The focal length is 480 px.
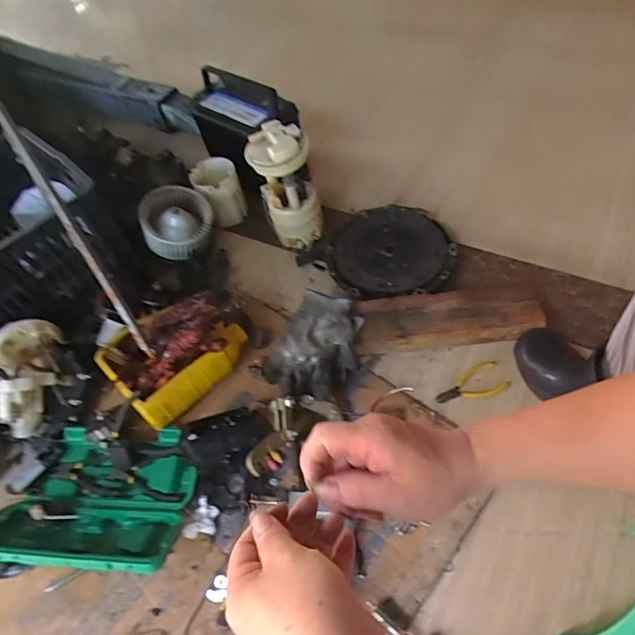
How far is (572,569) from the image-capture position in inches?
25.09

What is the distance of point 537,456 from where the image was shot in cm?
33.9

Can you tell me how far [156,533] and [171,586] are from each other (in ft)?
0.254

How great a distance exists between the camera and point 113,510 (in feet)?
2.450

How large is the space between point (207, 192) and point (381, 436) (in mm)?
849

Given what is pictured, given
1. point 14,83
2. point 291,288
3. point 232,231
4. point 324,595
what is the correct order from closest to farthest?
point 324,595, point 291,288, point 232,231, point 14,83

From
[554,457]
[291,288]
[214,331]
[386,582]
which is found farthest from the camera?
[291,288]

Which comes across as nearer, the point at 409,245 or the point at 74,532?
the point at 74,532

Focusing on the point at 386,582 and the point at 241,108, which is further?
the point at 241,108

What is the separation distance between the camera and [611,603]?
613 mm

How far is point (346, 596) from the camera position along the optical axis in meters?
0.262

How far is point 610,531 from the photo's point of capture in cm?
63.7

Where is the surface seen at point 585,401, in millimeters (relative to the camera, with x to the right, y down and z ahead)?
(198, 62, 352)

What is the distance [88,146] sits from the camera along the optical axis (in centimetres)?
120.0

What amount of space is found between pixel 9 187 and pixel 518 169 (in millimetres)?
1286

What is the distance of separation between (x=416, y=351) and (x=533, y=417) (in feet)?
1.636

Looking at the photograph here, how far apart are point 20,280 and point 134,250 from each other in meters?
0.210

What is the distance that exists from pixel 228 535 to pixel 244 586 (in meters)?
0.476

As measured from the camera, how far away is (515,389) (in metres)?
0.797

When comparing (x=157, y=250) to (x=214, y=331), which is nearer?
(x=214, y=331)

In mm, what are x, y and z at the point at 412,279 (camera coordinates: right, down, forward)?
(182, -73, 914)

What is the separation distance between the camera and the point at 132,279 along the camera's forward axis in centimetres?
94.0

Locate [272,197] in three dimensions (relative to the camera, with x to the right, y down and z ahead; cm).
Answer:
(-8.9, -24.1, 95.6)
